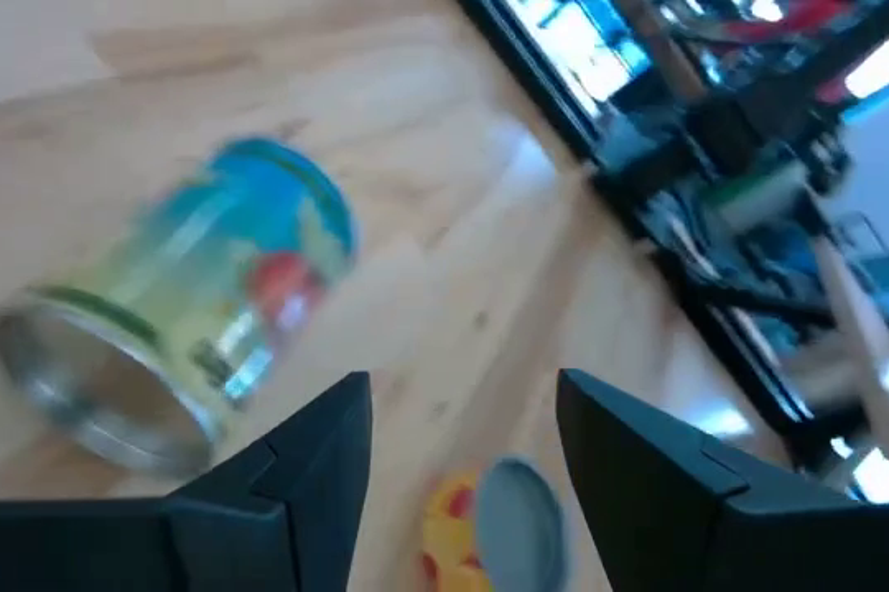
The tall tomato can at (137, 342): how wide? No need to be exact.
Roughly 2 inches.
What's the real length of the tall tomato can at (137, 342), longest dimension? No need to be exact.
Roughly 5 inches.
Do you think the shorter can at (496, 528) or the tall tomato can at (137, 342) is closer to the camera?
The tall tomato can.
